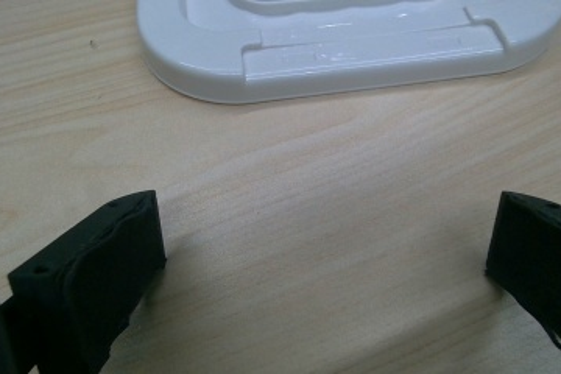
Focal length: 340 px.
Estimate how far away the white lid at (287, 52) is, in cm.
12.5
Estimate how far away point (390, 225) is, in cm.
10.2
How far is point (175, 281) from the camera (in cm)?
9.5
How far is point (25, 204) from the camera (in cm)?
10.6
